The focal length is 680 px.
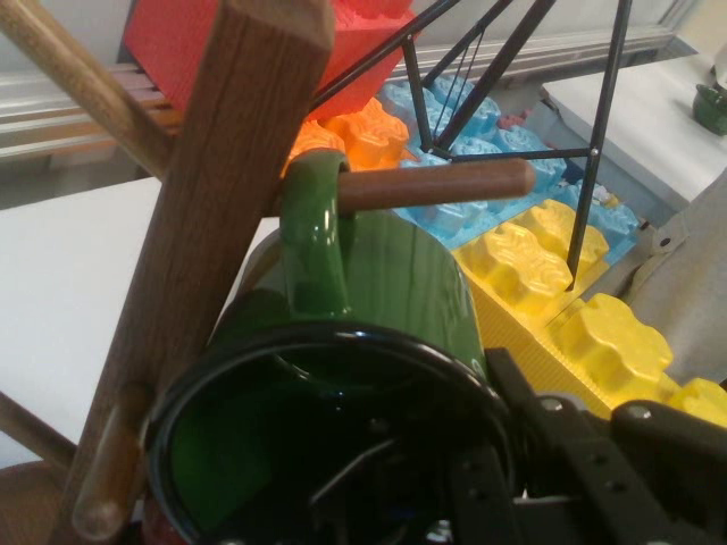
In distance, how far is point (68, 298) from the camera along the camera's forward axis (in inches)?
17.97

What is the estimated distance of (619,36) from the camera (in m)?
0.884

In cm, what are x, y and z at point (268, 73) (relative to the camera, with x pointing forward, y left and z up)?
(13.7, 1.9, 4.0)

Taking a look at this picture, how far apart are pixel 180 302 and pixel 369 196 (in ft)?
0.180

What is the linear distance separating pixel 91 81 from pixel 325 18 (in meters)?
0.052

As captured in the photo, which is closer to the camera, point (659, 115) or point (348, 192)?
point (348, 192)

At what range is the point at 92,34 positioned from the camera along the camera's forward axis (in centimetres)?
73.2

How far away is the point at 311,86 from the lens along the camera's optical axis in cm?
14.0

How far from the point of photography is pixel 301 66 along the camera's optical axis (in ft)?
0.448

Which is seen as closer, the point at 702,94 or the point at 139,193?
the point at 139,193

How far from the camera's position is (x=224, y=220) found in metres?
0.158

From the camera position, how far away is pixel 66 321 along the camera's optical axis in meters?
0.442

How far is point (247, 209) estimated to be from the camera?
6.17 inches

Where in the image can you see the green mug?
(399,284)

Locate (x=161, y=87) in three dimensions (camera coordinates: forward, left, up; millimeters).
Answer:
(751, 220, 200)

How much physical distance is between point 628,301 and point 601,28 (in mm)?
1364

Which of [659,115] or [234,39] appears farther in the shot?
[659,115]

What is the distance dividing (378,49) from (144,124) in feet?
2.384
